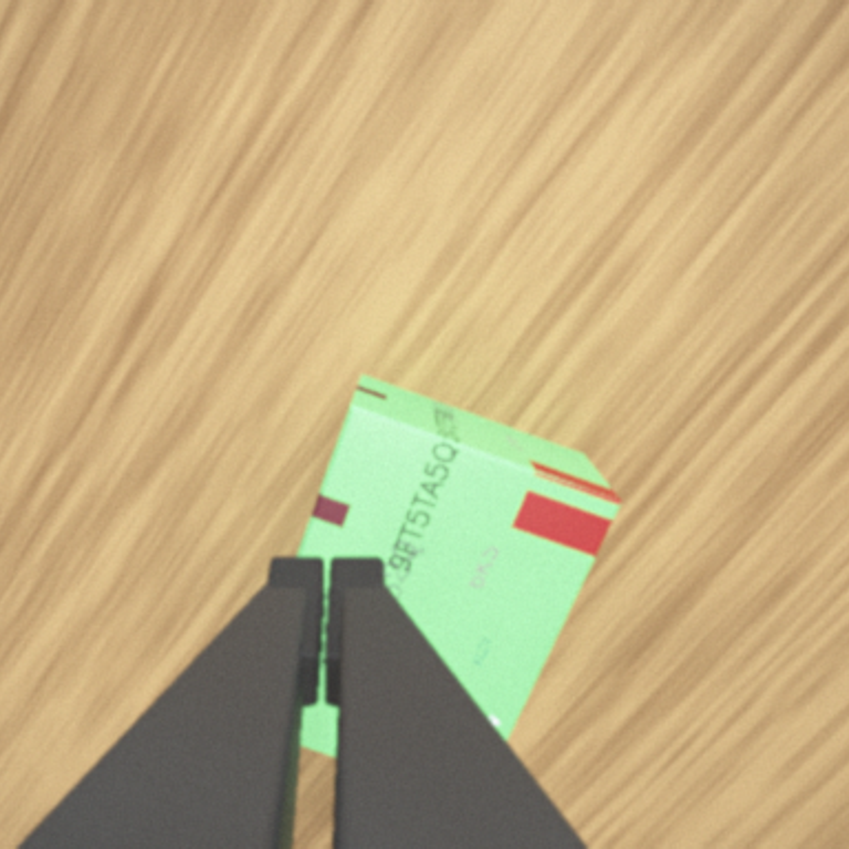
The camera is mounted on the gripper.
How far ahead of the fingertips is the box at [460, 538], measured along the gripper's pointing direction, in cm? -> About 2.8 cm along the axis.
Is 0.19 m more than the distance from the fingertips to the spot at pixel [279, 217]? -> Yep
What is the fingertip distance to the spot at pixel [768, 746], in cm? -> That's about 15.2 cm.
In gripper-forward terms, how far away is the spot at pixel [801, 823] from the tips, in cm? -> About 3.8 cm, forward only.
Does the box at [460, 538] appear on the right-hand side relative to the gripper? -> Yep
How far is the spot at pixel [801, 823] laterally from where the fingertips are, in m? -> Something like 0.128 m to the right.
